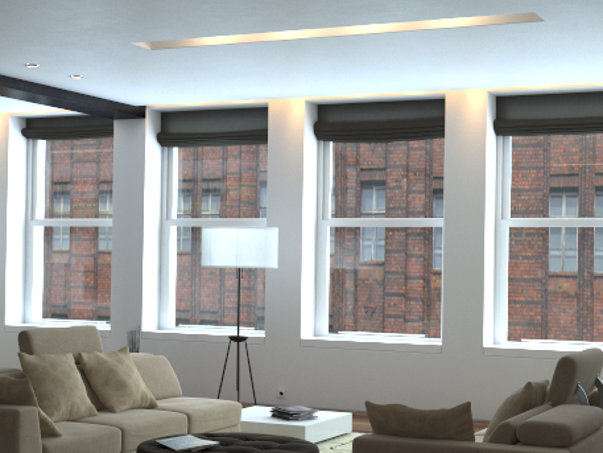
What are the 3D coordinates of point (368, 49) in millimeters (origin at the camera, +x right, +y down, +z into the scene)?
(499, -1310, 8693)

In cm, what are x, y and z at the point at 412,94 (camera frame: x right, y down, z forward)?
(104, -124, 1099)

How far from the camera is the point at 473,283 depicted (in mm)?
10670

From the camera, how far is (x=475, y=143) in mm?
10707

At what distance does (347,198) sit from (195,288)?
6.37 ft

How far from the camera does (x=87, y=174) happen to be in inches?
512

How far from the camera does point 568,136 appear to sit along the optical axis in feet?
35.2

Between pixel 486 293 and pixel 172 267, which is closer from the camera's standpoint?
pixel 486 293

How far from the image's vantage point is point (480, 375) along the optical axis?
10.6 m

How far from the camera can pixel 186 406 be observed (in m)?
8.20

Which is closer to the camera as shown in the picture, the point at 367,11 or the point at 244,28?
the point at 367,11

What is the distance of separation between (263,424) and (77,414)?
1902 millimetres

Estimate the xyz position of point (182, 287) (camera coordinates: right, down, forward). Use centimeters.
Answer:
(-126, 64, 1238)

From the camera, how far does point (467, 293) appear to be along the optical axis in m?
10.7

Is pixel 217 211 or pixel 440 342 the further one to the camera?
pixel 217 211

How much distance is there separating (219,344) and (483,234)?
2.95 meters

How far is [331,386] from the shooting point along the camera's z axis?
11.2 m

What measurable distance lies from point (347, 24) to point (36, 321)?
675 centimetres

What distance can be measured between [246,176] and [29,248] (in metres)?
2.84

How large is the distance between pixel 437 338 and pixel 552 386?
5.05 meters

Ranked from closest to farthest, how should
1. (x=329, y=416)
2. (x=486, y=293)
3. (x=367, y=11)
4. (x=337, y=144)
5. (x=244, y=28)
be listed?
1. (x=367, y=11)
2. (x=244, y=28)
3. (x=329, y=416)
4. (x=486, y=293)
5. (x=337, y=144)

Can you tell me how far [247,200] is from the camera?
12125 millimetres

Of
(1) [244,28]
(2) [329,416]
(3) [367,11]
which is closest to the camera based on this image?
(3) [367,11]
